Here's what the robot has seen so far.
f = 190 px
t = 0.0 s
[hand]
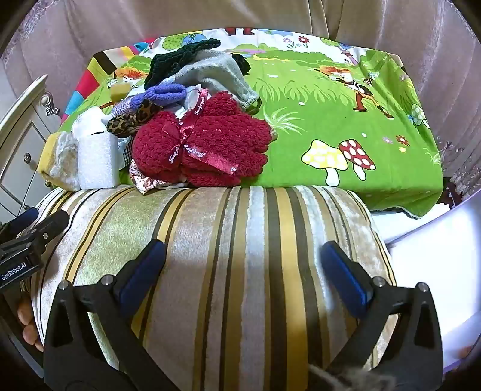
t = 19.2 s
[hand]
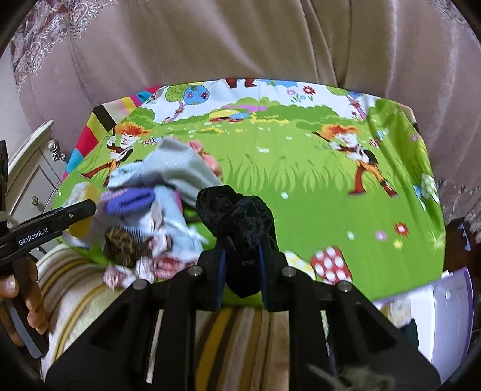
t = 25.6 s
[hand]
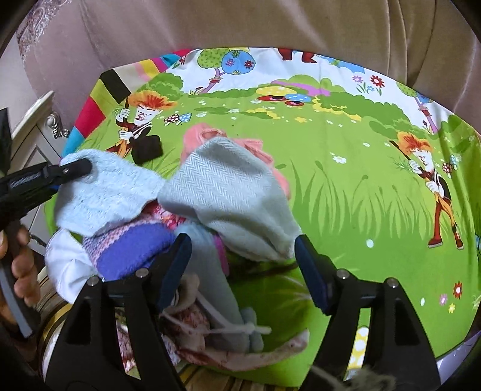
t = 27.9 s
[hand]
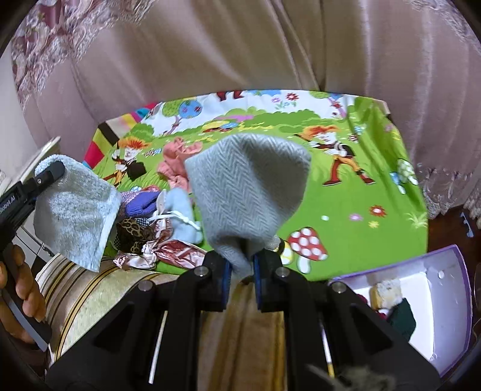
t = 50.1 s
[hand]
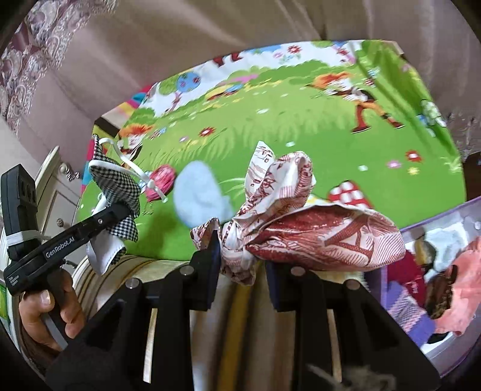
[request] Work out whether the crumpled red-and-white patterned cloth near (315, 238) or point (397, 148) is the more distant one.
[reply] Point (397, 148) sits farther back.
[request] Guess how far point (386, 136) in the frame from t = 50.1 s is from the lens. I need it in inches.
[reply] It's roughly 9.1 inches from the lens.
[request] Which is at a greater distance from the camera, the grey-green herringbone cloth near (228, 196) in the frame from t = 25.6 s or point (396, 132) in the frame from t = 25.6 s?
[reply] Looks like point (396, 132) in the frame from t = 25.6 s.
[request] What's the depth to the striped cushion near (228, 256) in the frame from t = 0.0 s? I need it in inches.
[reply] Around 4.1 inches.
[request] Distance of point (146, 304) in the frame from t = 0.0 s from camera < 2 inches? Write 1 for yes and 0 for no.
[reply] 0
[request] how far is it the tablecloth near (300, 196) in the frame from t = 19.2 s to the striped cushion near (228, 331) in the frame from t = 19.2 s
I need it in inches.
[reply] Roughly 8.6 inches.
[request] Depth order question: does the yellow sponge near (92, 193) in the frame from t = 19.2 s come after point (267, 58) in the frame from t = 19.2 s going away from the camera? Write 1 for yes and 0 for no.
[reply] 0
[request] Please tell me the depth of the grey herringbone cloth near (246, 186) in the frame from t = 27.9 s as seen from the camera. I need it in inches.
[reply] Somewhere near 2.7 inches.
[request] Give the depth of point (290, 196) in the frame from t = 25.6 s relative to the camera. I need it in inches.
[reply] Roughly 8.2 inches from the viewpoint.
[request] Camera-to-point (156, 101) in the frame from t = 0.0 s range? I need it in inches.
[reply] Its depth is about 6.9 inches.
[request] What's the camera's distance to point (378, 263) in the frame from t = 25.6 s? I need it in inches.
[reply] Around 5.8 inches.
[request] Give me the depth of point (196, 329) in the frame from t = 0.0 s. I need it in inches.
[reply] Depth: 2.8 inches.
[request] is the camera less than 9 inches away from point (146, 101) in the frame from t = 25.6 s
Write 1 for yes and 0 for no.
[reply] 0
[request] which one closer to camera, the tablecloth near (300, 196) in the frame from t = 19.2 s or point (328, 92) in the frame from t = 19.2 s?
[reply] The tablecloth near (300, 196) in the frame from t = 19.2 s, it seems.
